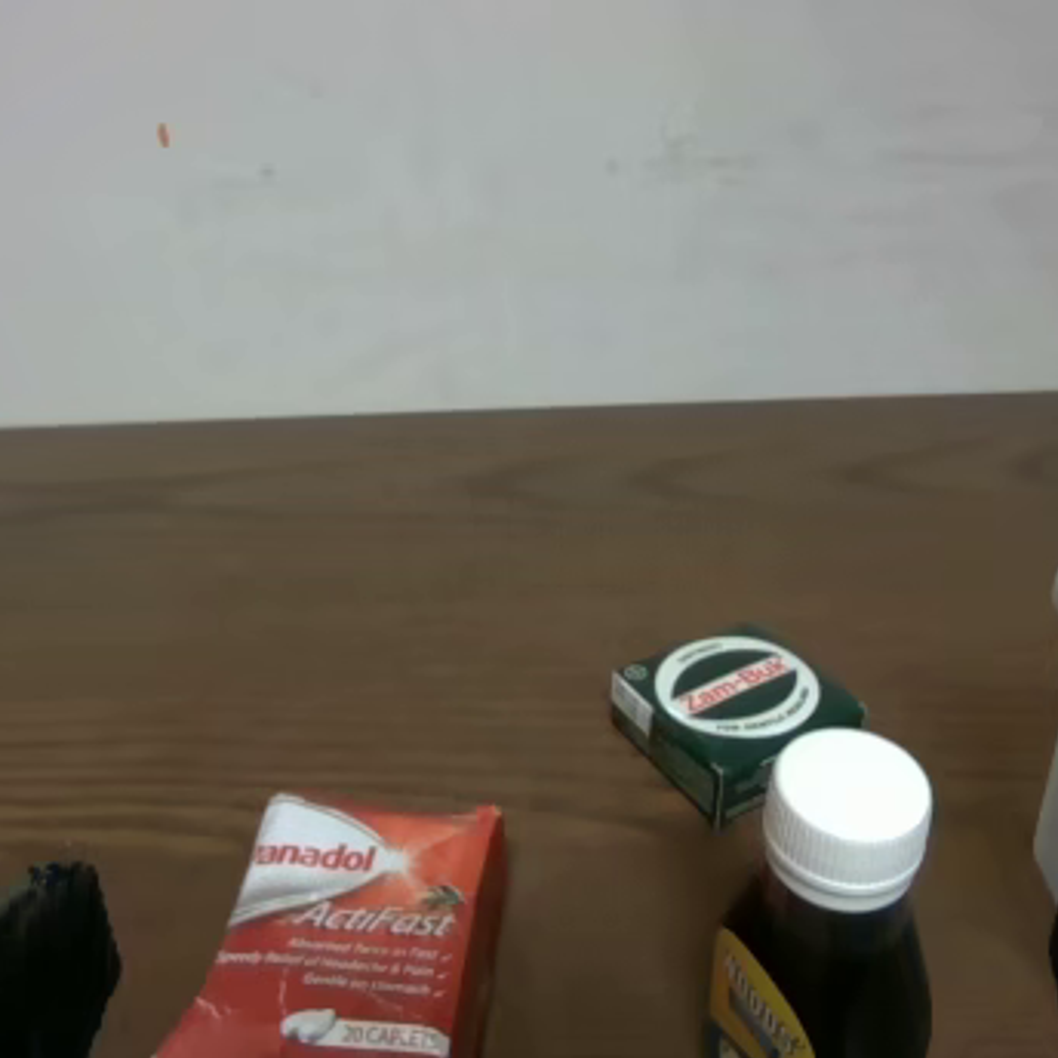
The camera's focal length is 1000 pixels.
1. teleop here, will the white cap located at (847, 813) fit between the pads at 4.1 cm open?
Yes.
